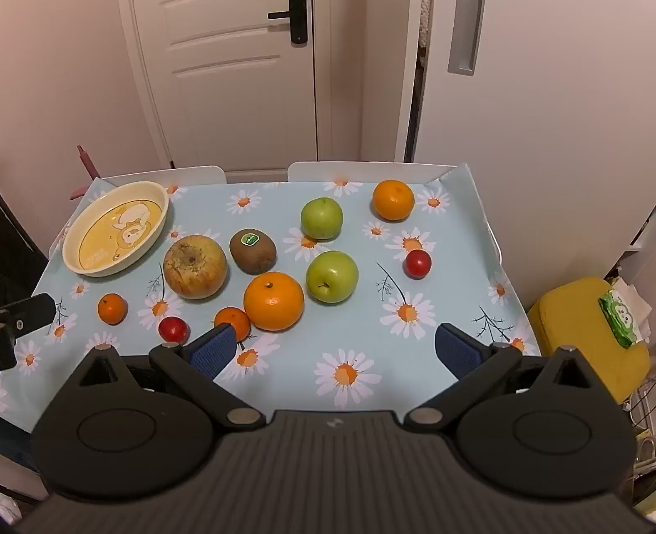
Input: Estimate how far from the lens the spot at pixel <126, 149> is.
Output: around 42.8 inches
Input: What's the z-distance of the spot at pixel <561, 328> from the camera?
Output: around 25.5 inches
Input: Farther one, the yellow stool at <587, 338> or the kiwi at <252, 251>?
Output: the yellow stool
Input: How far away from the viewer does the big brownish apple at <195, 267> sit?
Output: around 12.0 inches
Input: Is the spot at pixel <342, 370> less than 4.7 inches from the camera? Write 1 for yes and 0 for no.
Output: 0
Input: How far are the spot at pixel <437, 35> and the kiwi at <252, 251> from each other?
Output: around 16.0 inches
